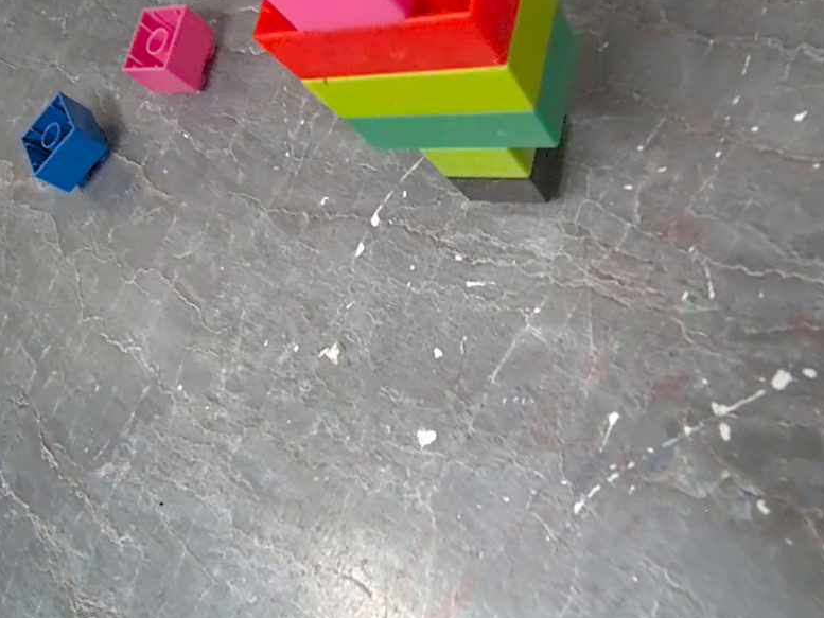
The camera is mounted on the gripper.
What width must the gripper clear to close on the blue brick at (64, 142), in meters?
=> Maybe 0.040 meters.
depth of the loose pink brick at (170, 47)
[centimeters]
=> Looks like 33.8 centimeters.
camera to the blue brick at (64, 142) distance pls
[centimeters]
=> About 35.2 centimeters from the camera.
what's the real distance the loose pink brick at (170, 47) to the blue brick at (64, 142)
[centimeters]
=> I get 7.1 centimeters.
